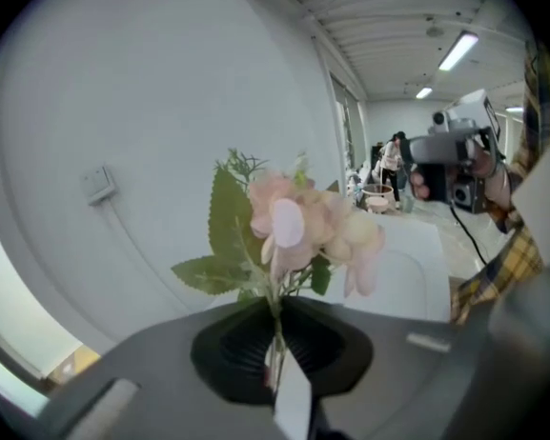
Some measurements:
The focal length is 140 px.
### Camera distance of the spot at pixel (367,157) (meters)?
About 4.692m.

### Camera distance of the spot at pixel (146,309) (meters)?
About 0.339m.

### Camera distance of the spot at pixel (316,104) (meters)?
About 1.085m.

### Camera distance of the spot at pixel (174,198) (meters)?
About 0.419m.

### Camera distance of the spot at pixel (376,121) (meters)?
About 4.065m.

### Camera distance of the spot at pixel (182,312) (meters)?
About 0.443m.

